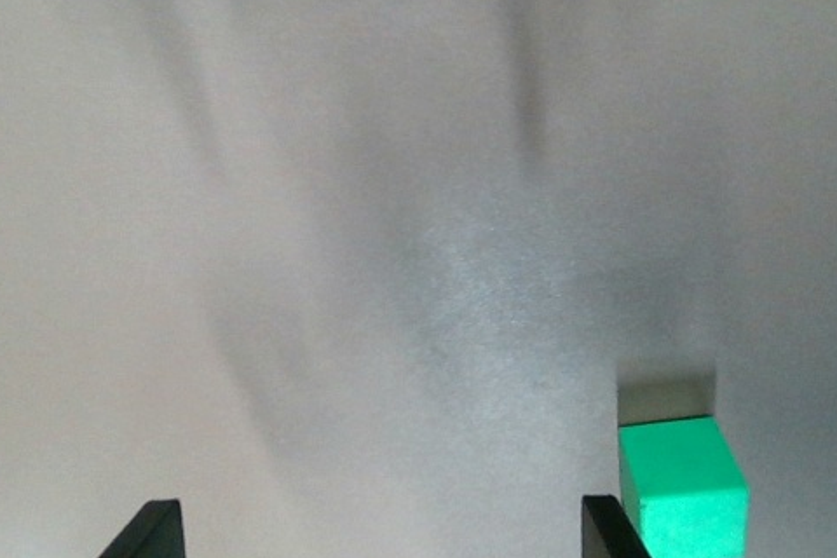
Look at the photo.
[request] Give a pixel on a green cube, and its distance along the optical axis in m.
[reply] (684, 492), 0.210 meters
